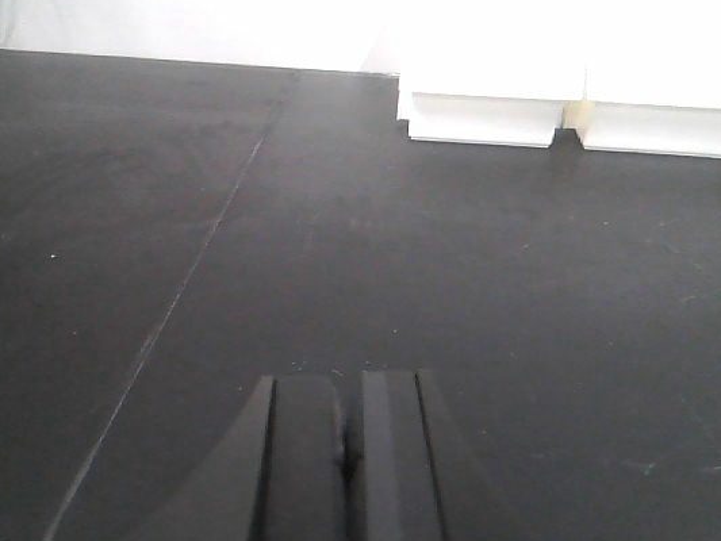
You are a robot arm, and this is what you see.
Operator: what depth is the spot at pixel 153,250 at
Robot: 43.4 cm
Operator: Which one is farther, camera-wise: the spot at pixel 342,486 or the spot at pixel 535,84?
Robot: The spot at pixel 535,84
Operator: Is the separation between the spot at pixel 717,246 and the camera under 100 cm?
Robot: Yes
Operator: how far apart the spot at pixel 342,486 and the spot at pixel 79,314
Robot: 32.7 cm
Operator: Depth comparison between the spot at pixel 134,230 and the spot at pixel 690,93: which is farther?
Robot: The spot at pixel 690,93
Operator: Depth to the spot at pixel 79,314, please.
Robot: 37.5 cm
